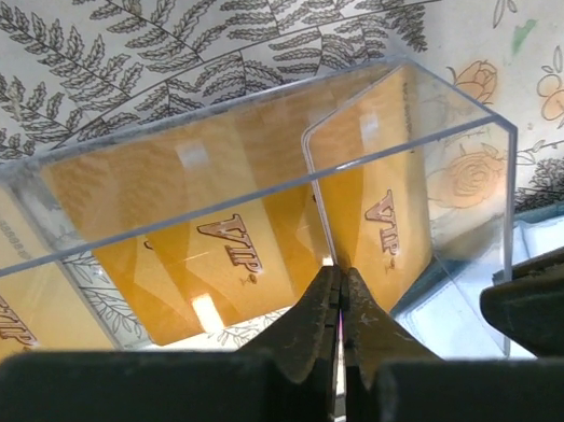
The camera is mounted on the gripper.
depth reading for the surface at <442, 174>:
178 millimetres
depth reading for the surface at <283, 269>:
180 millimetres
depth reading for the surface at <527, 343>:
120 millimetres
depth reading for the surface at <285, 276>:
182 millimetres
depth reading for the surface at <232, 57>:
146 millimetres
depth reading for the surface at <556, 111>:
169 millimetres
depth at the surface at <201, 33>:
141 millimetres
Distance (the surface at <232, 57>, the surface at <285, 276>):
83 millimetres
